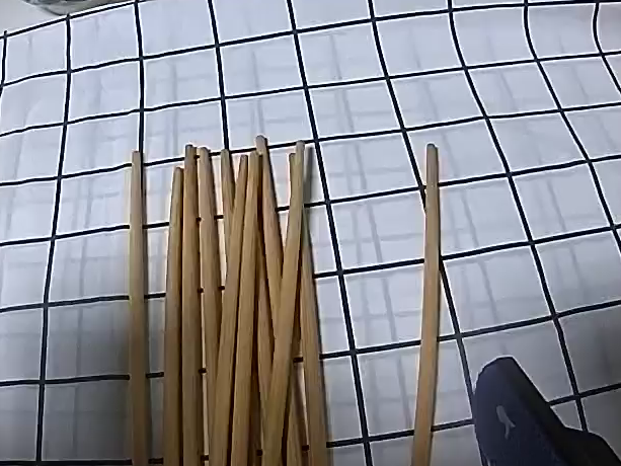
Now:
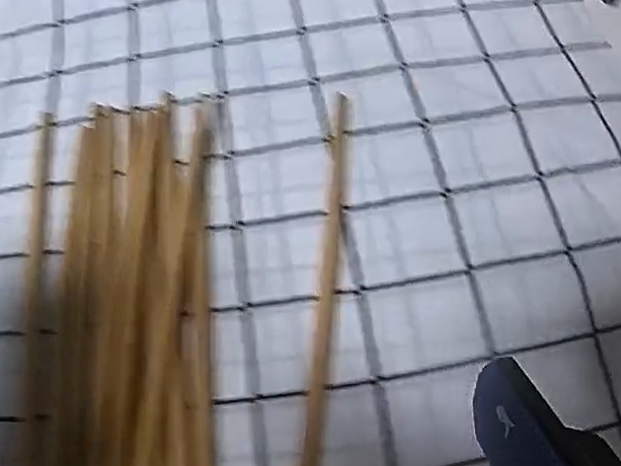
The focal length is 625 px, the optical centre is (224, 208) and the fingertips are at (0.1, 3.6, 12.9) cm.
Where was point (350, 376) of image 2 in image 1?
[453, 417]
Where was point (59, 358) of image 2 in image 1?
[169, 402]
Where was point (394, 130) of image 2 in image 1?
[482, 180]
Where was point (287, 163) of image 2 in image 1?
[383, 211]
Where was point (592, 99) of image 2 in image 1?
out of view
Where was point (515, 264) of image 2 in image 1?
[593, 311]
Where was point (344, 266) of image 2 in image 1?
[444, 313]
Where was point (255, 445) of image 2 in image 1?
out of view
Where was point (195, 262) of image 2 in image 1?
[302, 308]
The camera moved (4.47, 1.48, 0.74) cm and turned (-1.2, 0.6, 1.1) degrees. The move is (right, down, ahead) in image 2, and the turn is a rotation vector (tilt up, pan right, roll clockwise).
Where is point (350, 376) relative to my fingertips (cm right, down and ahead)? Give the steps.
Match in image 1: (453, 417)
Lens distortion: too large to triangulate
Depth ≈ 23.0 cm
Right of the camera ≈ 4.8 cm
Down from the camera ≈ 6.5 cm
From the fingertips = (right, down, depth) − fingertips = (4.8, 6.5, 23.0) − (0.1, 3.6, 12.9) = (4.7, 2.9, 10.1) cm
Is that point where the fingertips would close? no
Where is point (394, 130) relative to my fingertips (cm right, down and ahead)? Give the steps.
Match in image 1: (482, 180)
Lens distortion: too large to triangulate
Depth ≈ 28.7 cm
Right of the camera ≈ 8.0 cm
Down from the camera ≈ -3.7 cm
From the fingertips = (right, down, depth) − fingertips = (8.0, -3.7, 28.7) − (0.1, 3.6, 12.9) = (7.9, -7.3, 15.8) cm
Is that point where the fingertips would close? no
